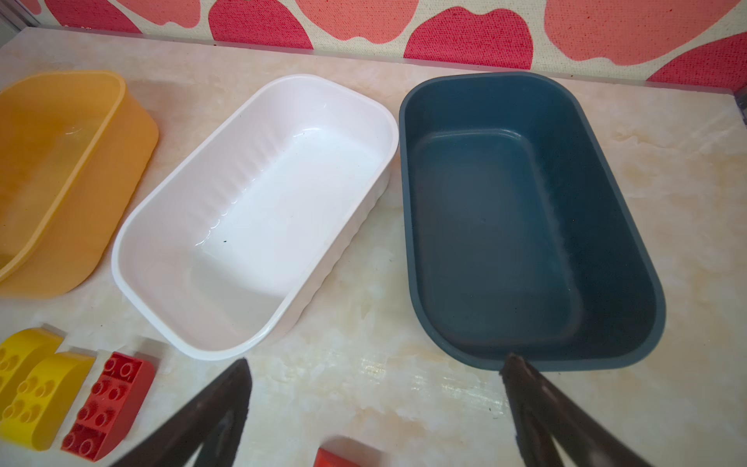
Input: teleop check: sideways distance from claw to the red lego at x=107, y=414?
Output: 20.8 centimeters to the left
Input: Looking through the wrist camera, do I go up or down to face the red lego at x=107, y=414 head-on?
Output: down
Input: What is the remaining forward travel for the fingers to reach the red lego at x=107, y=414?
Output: about 6.0 centimeters
